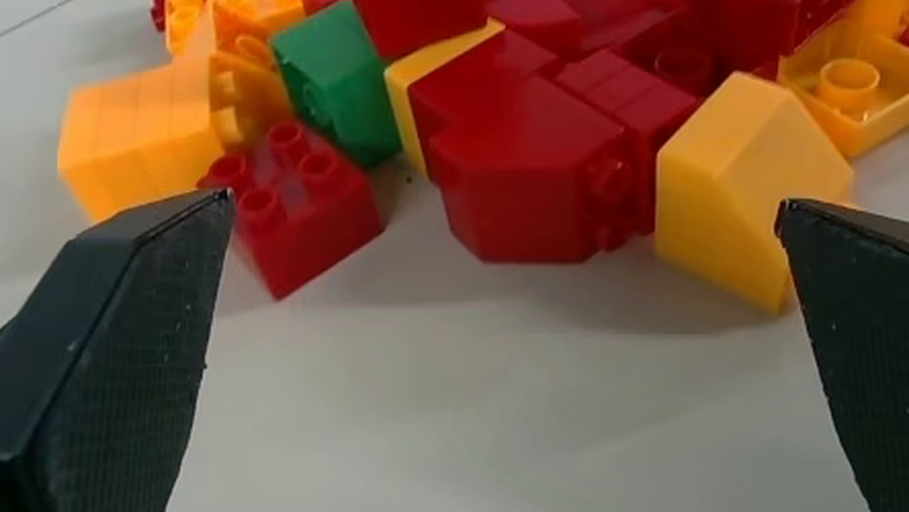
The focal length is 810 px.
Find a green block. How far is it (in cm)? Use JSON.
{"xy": [330, 62], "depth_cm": 19.5}
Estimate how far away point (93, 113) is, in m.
0.200
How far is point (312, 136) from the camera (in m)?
0.196
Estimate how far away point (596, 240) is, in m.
0.171
